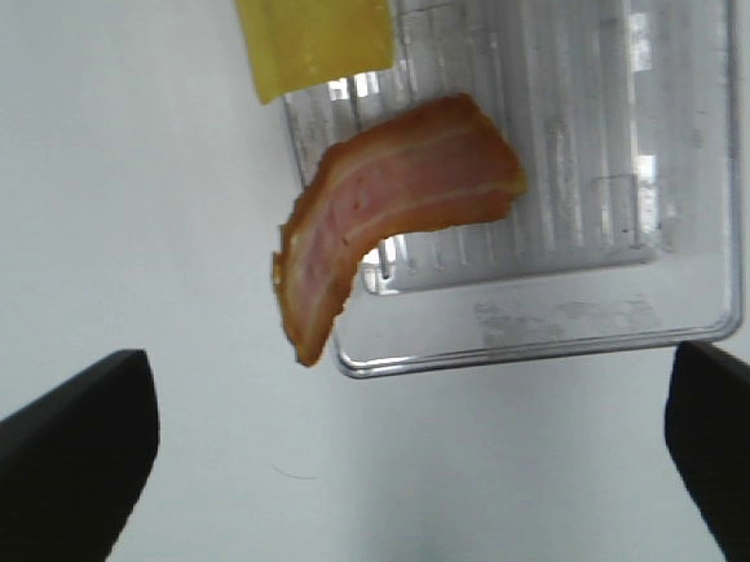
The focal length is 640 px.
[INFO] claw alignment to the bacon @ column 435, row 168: Right by 1.1 cm, up by 0.8 cm.
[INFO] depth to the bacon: 23.6 cm.
